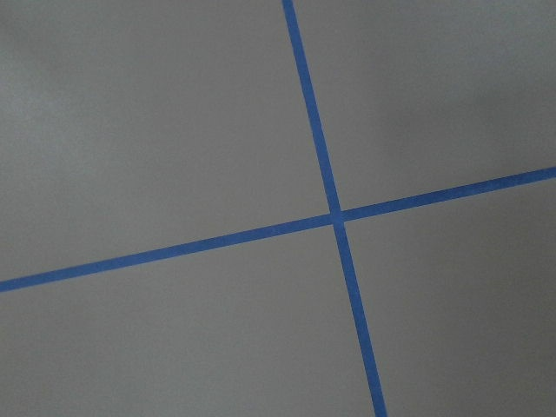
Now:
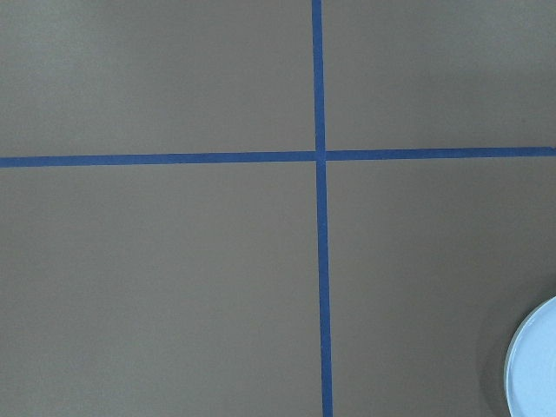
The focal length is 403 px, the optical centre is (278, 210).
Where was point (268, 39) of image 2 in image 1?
[255, 102]
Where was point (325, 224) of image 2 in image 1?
[357, 293]
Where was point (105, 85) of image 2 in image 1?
[91, 185]
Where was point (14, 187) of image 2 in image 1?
[14, 313]
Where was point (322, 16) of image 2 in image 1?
[309, 65]
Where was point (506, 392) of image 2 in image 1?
out of view
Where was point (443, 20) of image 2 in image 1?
[442, 42]
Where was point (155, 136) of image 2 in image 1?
[153, 230]
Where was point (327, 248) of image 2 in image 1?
[364, 319]
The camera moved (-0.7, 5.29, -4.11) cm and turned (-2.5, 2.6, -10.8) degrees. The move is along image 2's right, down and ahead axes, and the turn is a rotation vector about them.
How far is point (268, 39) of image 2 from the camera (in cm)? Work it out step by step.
Same point in image 1: (255, 102)
Lens distortion: small
Without the rotation = (255, 102) rotated by (2.5, -2.6, 10.8) degrees = (259, 79)
Shift in y = 79 - 39 = 40 px
Pixels from centre = 79 - 210 = -131 px
Depth = (focal length * move down - pixels from centre * move ahead) / shift = (403 * 5.29 - (-131) * (-4.11)) / 40 = (2131.87 - 538.41) / 40 = 1593.46 / 40 = 39.8 cm
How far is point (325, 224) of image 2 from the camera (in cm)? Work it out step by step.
Same point in image 1: (357, 293)
Lens distortion: small
Without the rotation = (357, 293) rotated by (2.5, -2.6, 10.8) degrees = (323, 286)
Shift in y = 286 - 224 = 62 px
Pixels from centre = 286 - 210 = 76 px
Depth = (focal length * move down - pixels from centre * move ahead) / shift = (403 * 5.29 - 76 * (-4.11)) / 62 = (2131.87 - (-312.36)) / 62 = 2444.23 / 62 = 39.4 cm
